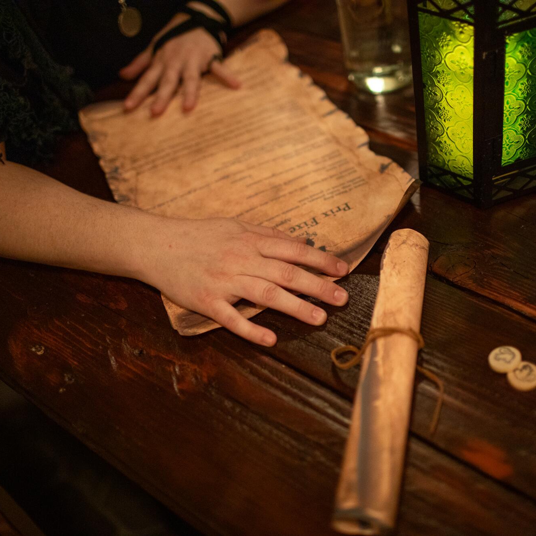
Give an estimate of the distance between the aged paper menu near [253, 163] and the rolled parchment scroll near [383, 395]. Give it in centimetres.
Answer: 34.0
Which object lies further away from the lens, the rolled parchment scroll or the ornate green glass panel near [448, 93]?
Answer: ornate green glass panel
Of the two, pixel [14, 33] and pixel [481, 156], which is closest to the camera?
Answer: pixel [481, 156]
